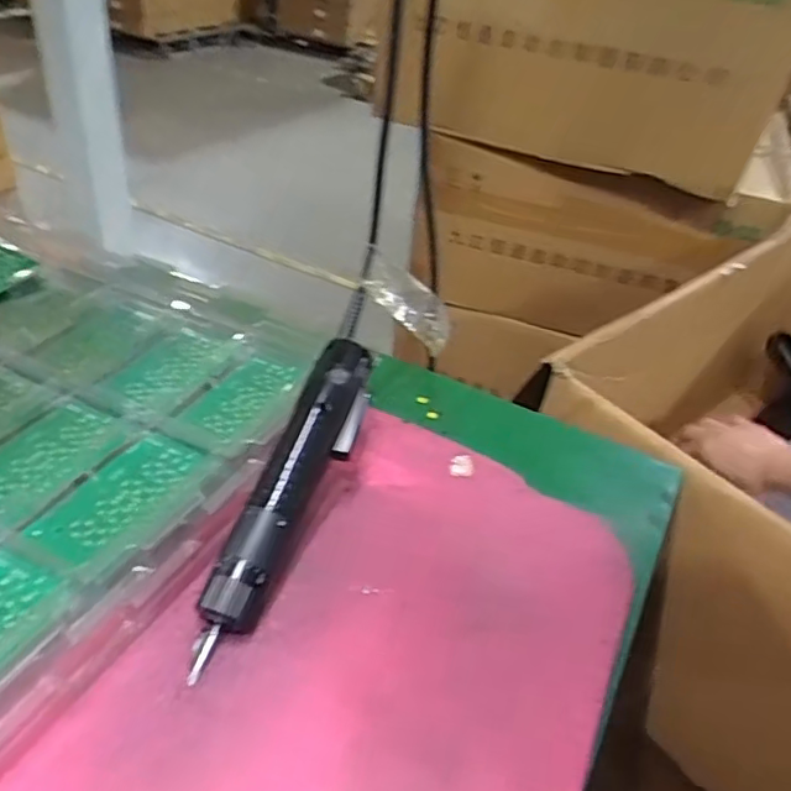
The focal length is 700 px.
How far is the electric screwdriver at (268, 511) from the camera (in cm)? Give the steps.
Edge pixels: (362, 345), (190, 687)
Real size across the line of sight ≈ 23.0 cm
Apparent size = √((362 - 190)² + (687 - 345)²) = 383 px
Distance = focal length · real size / apparent size = 700 · 23.0 / 383 = 42.0 cm
